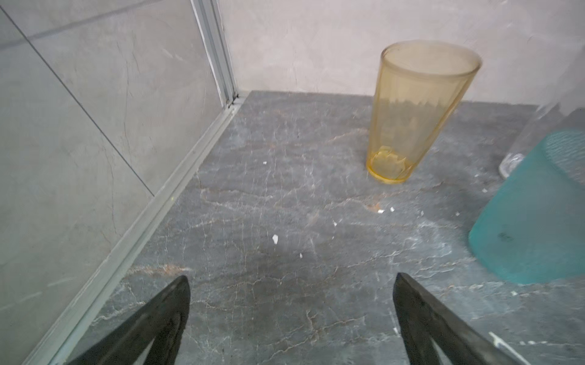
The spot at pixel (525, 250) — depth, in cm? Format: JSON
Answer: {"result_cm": 16.5}
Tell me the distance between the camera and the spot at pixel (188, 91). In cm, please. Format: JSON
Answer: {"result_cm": 39.3}
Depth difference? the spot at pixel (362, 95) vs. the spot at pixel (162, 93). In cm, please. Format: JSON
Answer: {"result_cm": 9.2}
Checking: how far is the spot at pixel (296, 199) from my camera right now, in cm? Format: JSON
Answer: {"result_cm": 26.5}
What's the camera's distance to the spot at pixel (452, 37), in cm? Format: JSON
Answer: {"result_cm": 35.4}
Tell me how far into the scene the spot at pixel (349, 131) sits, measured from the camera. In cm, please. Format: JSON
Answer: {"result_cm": 35.1}
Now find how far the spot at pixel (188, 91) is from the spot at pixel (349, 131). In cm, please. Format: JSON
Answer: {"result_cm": 31.1}
